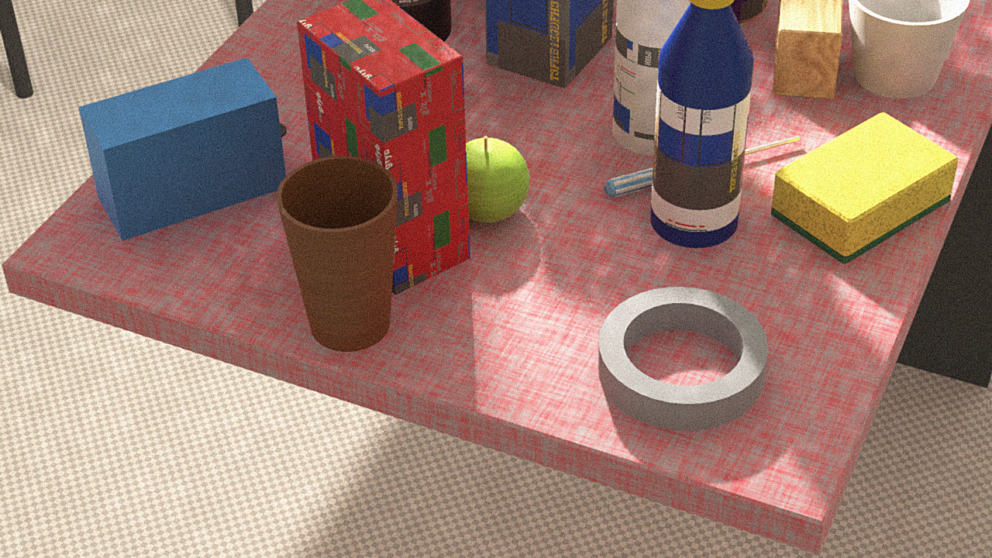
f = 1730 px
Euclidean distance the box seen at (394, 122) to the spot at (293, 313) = 0.162m
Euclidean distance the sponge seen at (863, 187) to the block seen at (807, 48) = 0.160m
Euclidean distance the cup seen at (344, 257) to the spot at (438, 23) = 0.372m
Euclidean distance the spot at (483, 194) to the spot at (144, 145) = 0.234m
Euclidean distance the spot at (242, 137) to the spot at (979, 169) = 1.143m
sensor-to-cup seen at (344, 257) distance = 1.071m
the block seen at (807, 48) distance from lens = 1.307m
